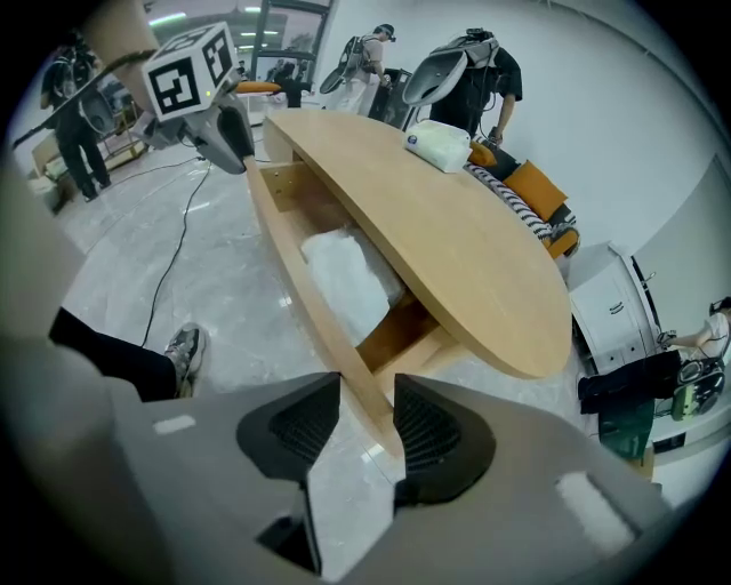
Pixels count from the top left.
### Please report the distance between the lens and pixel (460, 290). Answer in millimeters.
About 130 millimeters

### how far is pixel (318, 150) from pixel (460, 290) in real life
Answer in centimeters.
About 26.6 centimeters

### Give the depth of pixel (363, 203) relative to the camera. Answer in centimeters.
About 15.6 centimeters

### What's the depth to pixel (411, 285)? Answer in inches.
About 5.2 inches

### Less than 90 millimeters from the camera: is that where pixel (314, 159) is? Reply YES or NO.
NO

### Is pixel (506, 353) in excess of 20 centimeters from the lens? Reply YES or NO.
NO

